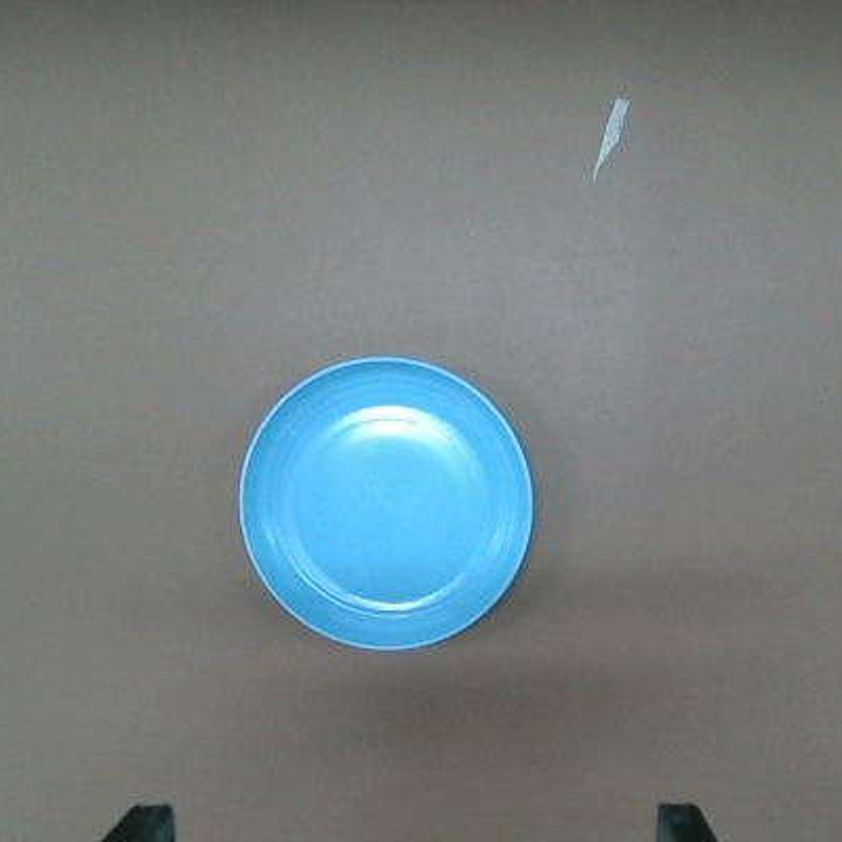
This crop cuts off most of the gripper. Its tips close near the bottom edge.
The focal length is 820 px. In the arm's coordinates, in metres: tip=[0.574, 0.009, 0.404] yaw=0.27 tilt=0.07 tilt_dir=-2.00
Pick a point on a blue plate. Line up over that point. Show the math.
Blue plate: pixel (384, 506)
Spot straight below the gripper: (482, 520)
Offset right in the image ≈ -0.069 m
Offset up in the image ≈ 0.011 m
Image right, in the arm's axes = (cos(yaw), sin(yaw)) = (cos(0.27), sin(0.27)) = (0.964, 0.267)
Image up, in the arm's axes = (-sin(yaw), cos(yaw)) = (-0.267, 0.964)
Move = offset right × image right + offset up × image up = -0.069 × (0.964, 0.267) + 0.011 × (-0.267, 0.964) = (-0.069, -0.008) m
Goal = tip + move = (0.574, 0.009) + (-0.069, -0.008) = (0.505, 0.001) m
Length of the move = √((-0.069)² + (-0.008)²) = 0.069 m
Lined up before the move (within 0.02 m)? 0.069 ≥ 0.02, so no
